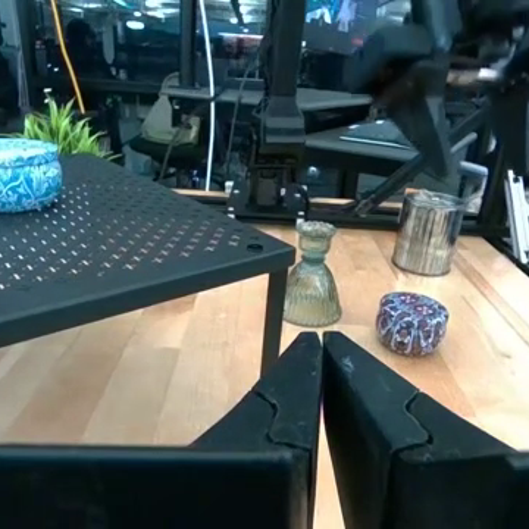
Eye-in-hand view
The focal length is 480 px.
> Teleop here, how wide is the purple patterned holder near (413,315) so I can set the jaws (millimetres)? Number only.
58
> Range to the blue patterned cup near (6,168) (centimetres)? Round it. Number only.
28
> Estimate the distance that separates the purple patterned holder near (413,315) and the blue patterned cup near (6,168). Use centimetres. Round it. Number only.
33
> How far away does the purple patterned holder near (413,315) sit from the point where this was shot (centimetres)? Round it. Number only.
42
